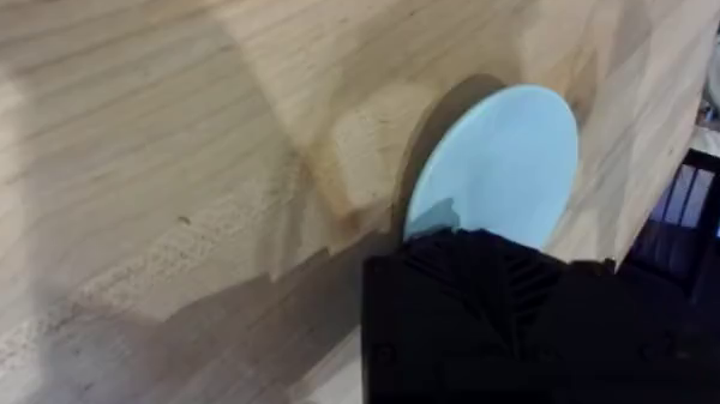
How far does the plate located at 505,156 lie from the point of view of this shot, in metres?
0.196 metres.
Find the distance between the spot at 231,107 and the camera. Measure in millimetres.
119 millimetres.
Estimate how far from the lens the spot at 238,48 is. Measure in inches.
4.6 inches.
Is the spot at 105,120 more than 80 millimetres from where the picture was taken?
Yes.
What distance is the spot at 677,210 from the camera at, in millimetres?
1210 millimetres.
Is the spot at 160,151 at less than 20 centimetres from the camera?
Yes.
